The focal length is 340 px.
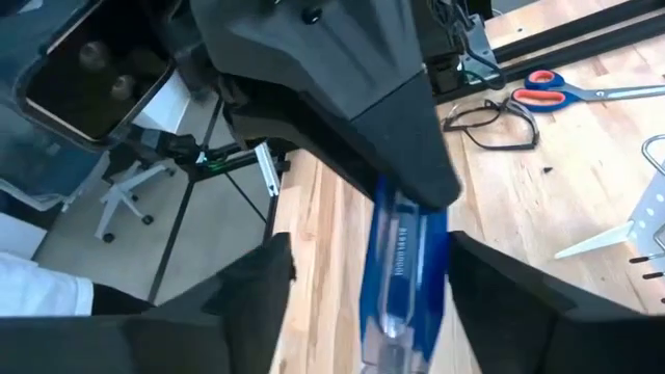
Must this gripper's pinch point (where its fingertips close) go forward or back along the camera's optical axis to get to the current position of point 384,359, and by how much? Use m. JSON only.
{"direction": "back", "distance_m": 0.019}

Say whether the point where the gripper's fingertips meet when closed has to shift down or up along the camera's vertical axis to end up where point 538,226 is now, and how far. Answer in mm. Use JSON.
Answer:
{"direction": "down", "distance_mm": 32}

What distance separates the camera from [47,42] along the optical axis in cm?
8.1

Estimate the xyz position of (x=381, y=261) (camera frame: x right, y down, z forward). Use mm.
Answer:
(12, 21, 95)

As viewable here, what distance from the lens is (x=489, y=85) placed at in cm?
57.1

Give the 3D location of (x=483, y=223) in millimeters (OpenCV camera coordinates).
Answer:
(198, 50, 460)

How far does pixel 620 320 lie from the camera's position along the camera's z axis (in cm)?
4.7

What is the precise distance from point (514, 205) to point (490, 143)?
11.3 centimetres

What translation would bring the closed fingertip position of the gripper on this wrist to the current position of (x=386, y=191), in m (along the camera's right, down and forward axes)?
(0.004, -0.017, -0.008)

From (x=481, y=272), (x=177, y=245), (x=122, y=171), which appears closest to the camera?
(x=481, y=272)

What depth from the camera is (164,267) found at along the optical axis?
186.6 centimetres

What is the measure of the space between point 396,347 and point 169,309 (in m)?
0.058

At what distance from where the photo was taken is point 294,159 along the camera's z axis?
721 millimetres

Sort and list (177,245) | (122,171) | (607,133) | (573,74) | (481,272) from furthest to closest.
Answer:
1. (122,171)
2. (177,245)
3. (573,74)
4. (607,133)
5. (481,272)

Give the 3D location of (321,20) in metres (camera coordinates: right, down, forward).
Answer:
(-0.004, -0.040, 0.079)

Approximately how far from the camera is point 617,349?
0.153 ft

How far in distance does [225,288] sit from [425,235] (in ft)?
0.185

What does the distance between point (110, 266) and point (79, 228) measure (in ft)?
2.574

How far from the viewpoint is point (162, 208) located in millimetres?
2196

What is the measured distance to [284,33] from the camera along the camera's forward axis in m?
0.080

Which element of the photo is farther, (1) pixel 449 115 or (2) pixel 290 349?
(1) pixel 449 115

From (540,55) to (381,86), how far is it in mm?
617

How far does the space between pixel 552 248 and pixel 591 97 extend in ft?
0.797

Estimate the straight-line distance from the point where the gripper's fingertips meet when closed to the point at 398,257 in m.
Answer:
0.015

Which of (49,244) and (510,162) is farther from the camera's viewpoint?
(49,244)

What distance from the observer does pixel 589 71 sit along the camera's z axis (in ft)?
1.673

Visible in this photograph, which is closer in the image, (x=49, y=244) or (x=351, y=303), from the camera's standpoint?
(x=351, y=303)
